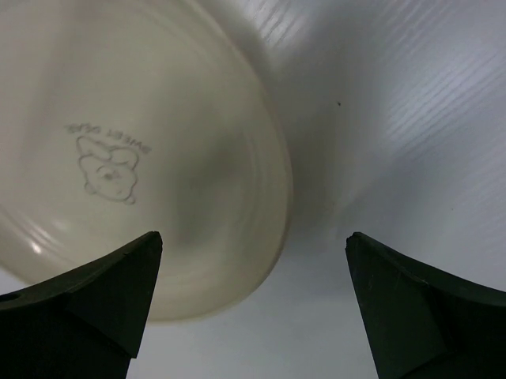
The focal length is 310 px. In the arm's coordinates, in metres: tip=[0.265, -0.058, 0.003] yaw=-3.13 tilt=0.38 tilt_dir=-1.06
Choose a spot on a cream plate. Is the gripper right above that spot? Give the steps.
Cream plate: at (139, 128)
Going straight down, the gripper lands at: (257, 225)
Gap right in the picture ≈ -0.058 m
Gap up in the picture ≈ 0.046 m
Picture right, in the arm's axes = (cos(yaw), sin(yaw)) = (cos(-3.13), sin(-3.13)) = (-1.000, -0.012)
Picture up, in the arm's axes = (-sin(yaw), cos(yaw)) = (0.012, -1.000)
Move = gap right × picture right + gap up × picture up = -0.058 × (-1.000, -0.012) + 0.046 × (0.012, -1.000) = (0.059, -0.045) m
Goal = tip + move = (0.265, -0.058) + (0.059, -0.045) = (0.324, -0.103) m
Distance to move = √(0.059² + (-0.045)²) = 0.074 m
Lined up (within 0.02 m)? 0.074 ≥ 0.02, so no
